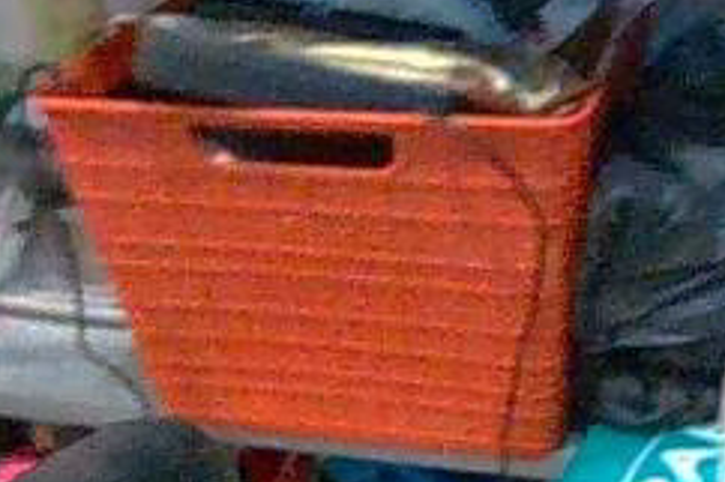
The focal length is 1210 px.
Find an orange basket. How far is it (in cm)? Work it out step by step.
Position in the image: (352, 276)
Edge pixels: (84, 219), (575, 274)
Span in the image = sqrt((575 - 84)^2 + (274 - 219)^2) = 494 px
Actual span: about 27.0 cm
Distance = focal length * actual span / span in the image = 1210 * 27.0 / 494 = 66.1 cm
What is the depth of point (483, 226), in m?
0.60
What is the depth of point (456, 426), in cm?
68.9
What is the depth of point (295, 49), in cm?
58.9
